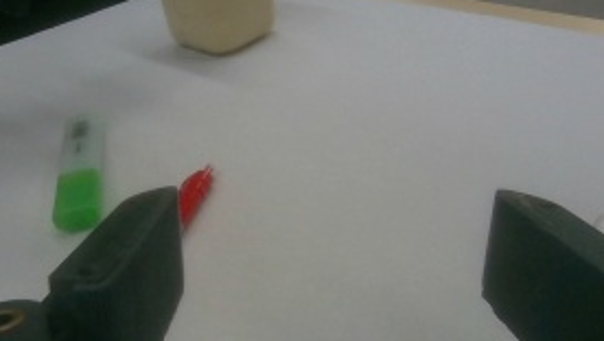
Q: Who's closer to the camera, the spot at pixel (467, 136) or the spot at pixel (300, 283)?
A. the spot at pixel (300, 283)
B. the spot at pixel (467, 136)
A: A
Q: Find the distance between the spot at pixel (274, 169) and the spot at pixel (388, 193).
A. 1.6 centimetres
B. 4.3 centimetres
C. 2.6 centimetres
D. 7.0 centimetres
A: D
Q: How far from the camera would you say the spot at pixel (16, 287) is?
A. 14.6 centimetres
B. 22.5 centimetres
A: B
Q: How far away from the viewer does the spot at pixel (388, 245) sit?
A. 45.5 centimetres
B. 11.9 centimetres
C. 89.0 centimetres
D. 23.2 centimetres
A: D
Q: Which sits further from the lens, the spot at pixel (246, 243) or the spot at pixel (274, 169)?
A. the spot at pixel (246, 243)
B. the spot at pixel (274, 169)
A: B
